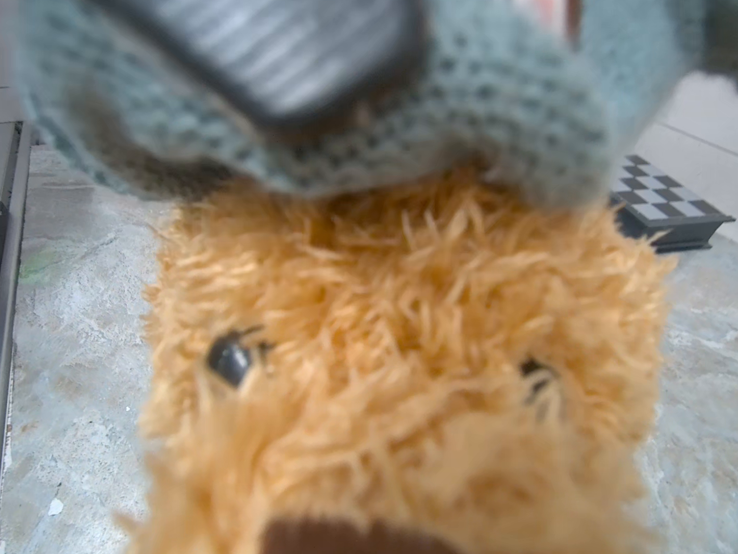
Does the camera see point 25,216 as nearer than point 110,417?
No

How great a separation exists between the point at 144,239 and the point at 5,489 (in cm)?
21.2

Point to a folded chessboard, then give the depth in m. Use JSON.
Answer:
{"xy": [670, 204], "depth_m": 0.395}

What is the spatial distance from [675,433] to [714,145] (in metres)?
0.405

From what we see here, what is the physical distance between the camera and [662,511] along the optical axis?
207 mm

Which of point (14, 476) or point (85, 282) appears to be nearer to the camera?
point (14, 476)

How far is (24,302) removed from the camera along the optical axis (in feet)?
0.964

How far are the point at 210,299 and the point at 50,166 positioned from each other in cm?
52.0

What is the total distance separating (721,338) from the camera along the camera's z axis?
31.0cm

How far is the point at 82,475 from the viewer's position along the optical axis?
0.684ft

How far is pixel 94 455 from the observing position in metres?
0.216

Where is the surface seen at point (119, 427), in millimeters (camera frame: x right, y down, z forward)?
(-158, 90, 229)

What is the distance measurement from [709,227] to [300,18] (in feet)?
1.728

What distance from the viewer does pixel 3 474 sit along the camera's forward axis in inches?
8.18

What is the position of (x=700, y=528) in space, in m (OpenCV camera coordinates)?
(0.203, 0.143, 0.201)

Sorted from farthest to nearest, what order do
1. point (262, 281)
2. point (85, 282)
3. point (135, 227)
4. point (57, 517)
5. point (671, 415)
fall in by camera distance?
1. point (135, 227)
2. point (85, 282)
3. point (671, 415)
4. point (57, 517)
5. point (262, 281)

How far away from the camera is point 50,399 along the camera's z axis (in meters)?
0.240

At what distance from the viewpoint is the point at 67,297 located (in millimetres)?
301
